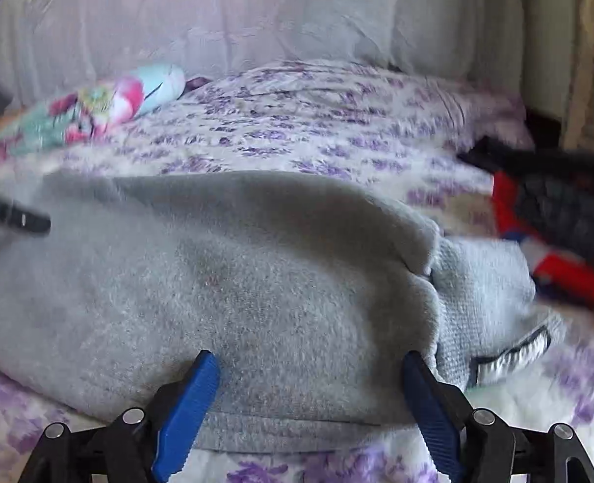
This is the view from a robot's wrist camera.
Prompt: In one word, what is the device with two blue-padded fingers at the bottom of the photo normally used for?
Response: Gripping

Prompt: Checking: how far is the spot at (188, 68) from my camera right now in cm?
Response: 77.0 centimeters

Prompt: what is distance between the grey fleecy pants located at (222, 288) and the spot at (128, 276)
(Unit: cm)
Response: 5.7 centimeters

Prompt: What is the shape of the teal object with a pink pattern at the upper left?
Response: It is elongated and roughly cylindrical, with a rounded end.

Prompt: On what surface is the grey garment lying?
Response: A bed with floral bedding

